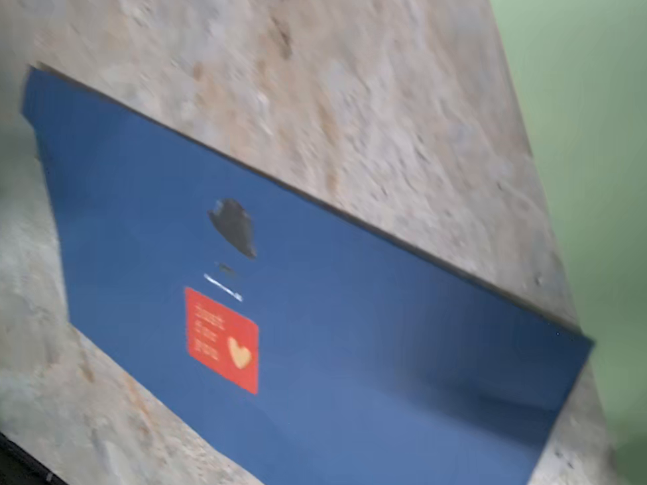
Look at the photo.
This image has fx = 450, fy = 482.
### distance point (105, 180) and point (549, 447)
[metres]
0.173 m

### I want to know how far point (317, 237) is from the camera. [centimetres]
12.9 cm

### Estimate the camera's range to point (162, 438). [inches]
8.3 in

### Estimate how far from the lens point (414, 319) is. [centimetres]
11.4 cm

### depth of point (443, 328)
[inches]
4.3 in

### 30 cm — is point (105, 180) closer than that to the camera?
Yes

